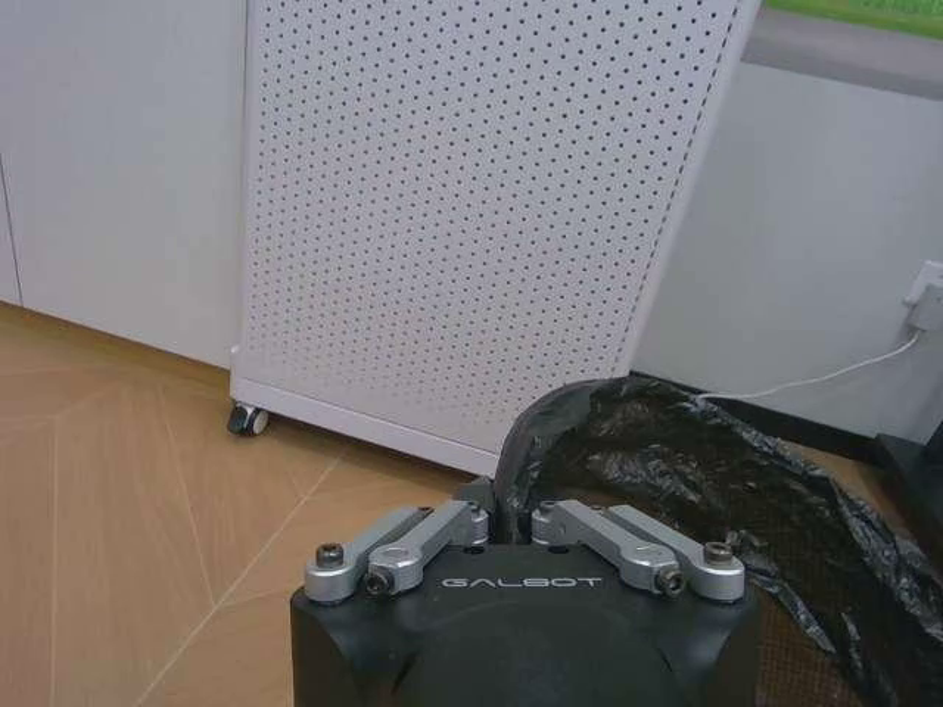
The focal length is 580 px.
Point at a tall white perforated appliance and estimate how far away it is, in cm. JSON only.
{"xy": [473, 168], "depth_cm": 65.6}
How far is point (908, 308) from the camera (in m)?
1.091
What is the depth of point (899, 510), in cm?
107.1
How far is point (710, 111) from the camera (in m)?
0.591
